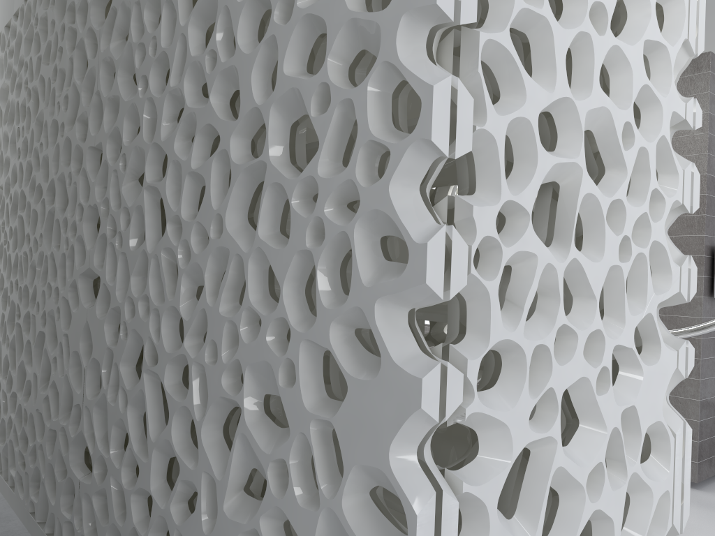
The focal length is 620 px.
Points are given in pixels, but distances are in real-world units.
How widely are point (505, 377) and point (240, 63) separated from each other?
1.12m

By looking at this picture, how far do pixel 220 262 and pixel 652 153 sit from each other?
1296 millimetres

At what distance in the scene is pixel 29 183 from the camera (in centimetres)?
362

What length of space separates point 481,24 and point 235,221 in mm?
846

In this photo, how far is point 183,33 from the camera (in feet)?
6.74

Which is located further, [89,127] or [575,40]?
[89,127]

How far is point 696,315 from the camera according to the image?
402cm

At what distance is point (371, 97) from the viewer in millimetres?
1330

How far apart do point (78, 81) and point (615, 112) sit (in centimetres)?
248

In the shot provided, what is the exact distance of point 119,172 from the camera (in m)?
2.48

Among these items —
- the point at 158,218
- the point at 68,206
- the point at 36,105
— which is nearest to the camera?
the point at 158,218

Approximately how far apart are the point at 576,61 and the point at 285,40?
742 mm

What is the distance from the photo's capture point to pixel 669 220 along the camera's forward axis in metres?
1.99

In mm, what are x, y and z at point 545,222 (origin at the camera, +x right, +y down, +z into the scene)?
(476, -116, 1565)

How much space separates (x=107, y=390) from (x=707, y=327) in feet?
9.48

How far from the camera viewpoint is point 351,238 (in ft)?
4.43

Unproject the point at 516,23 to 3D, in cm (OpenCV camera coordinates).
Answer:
(36, -56, 141)

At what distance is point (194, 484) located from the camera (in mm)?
1870

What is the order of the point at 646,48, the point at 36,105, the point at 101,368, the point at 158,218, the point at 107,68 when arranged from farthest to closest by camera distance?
1. the point at 36,105
2. the point at 107,68
3. the point at 101,368
4. the point at 158,218
5. the point at 646,48

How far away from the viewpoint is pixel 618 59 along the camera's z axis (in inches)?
65.7

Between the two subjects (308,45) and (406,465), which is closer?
(406,465)

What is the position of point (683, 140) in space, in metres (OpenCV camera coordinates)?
(2.18, -0.85, 4.13)

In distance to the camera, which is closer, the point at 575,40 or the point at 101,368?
the point at 575,40
